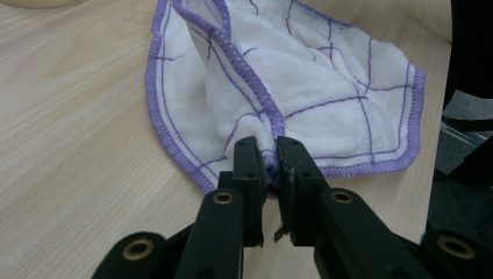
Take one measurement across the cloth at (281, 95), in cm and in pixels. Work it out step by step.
Real size ≈ 20.0 cm
Opposite edges: (148, 95), (422, 95)
Size in the image = 422 - 148 = 274 px
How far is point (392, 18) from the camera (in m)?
0.299
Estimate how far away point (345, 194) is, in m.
0.071
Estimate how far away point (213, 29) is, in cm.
12.7
